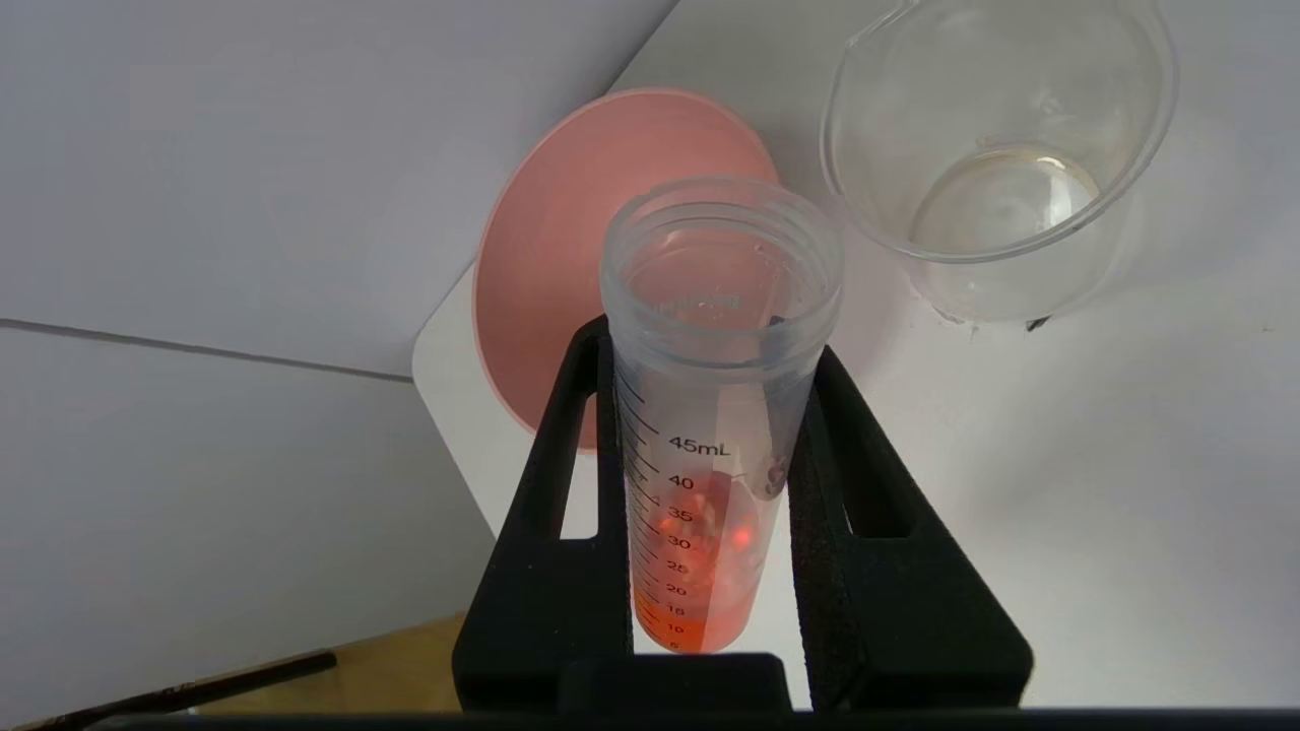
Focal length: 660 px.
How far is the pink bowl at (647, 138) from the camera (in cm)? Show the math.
Actual size ≈ 14.4 cm
Edges: (478, 347), (715, 103)
Size in the image = √((715 − 478)² + (347 − 103)²) = 340 px
Depth = focal length × actual size / size in the image = 660 × 14.4 / 340 = 28.0 cm
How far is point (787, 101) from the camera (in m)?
0.31
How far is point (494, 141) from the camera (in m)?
0.36
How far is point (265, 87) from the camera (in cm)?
27.1
